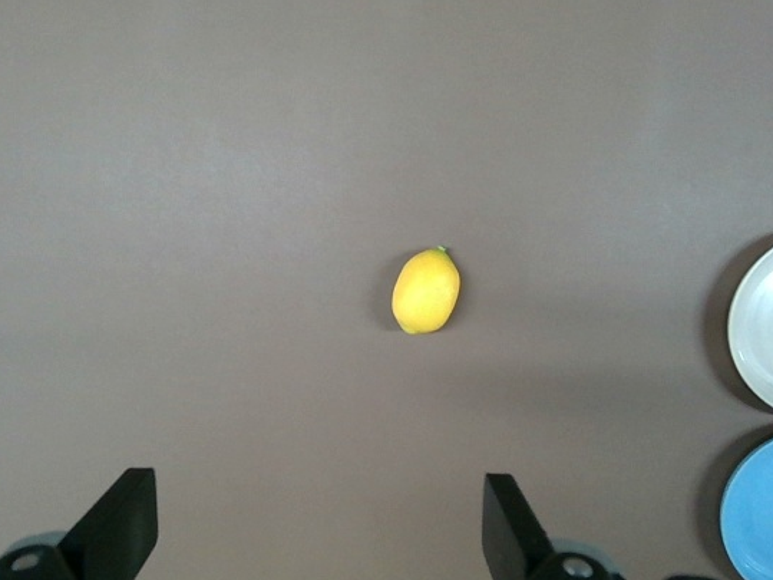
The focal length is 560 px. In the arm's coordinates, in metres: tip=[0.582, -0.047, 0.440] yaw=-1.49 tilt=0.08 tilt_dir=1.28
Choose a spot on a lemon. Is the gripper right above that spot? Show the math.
Lemon: pixel (426, 292)
Spot straight below the gripper: (376, 323)
Error right in the picture ≈ 0.051 m
Error up in the picture ≈ 0.036 m
Picture right, in the arm's axes = (cos(yaw), sin(yaw)) = (cos(-1.49), sin(-1.49)) = (0.081, -0.997)
Picture up, in the arm's axes = (-sin(yaw), cos(yaw)) = (0.997, 0.081)
Move = error right · picture right + error up · picture up = 0.051 · (0.081, -0.997) + 0.036 · (0.997, 0.081) = (0.040, -0.048) m
New position = tip + move = (0.582, -0.047) + (0.040, -0.048) = (0.622, -0.095) m
Length of the move = √(0.040² + (-0.048)²) = 0.062 m
Lined up (within 0.02 m)? 0.062 ≥ 0.02, so no
